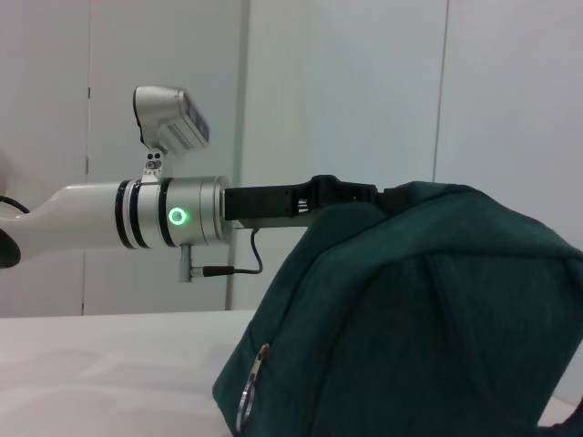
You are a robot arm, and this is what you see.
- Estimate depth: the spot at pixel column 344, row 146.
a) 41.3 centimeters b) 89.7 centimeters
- b
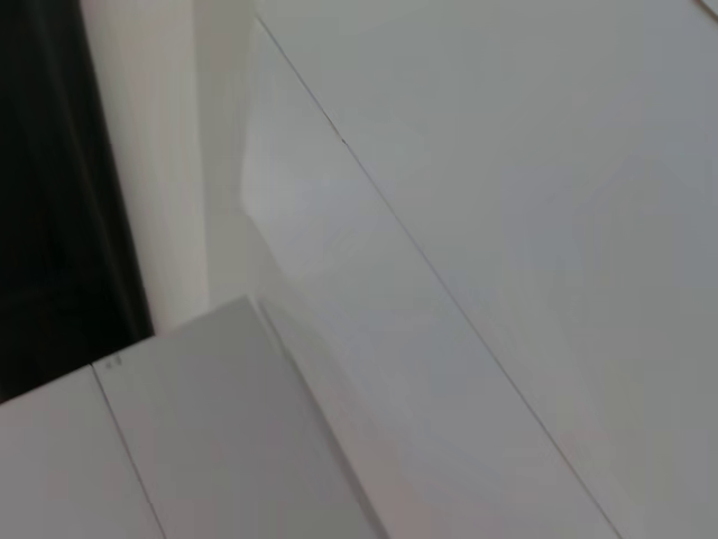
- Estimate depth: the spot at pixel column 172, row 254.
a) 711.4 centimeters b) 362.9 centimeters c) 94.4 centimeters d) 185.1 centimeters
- d
